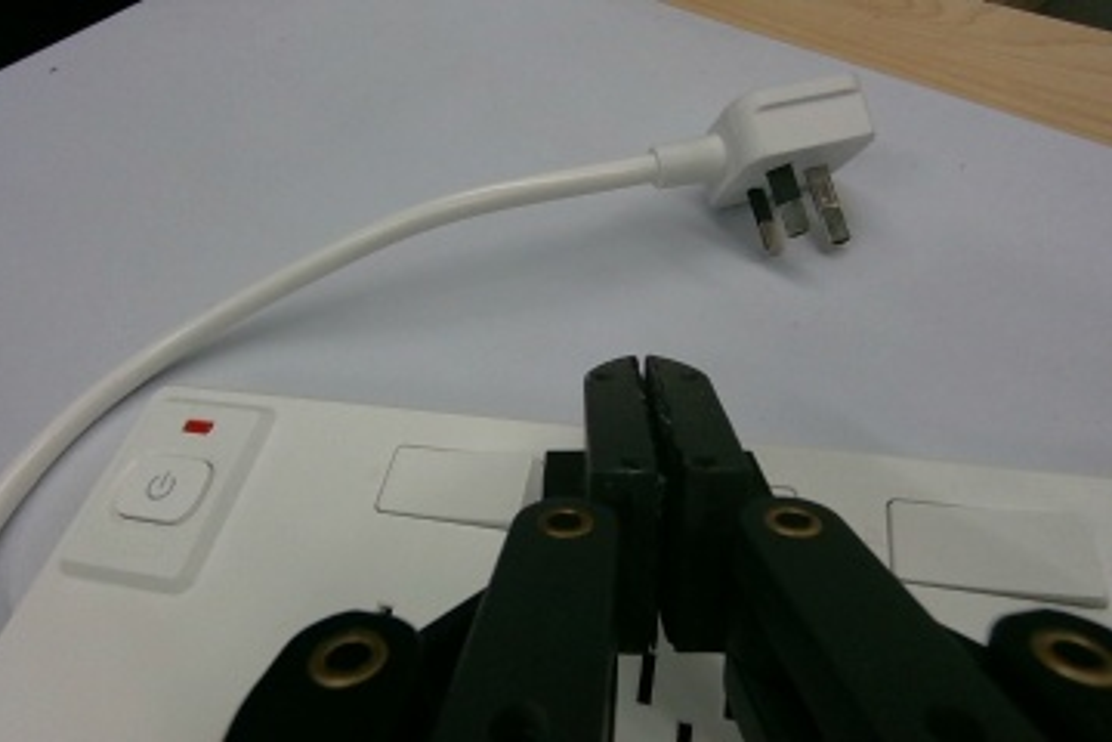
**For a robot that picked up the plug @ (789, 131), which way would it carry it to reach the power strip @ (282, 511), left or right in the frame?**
left

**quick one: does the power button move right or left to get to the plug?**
right

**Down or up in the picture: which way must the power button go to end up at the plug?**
up

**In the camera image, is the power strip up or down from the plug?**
down

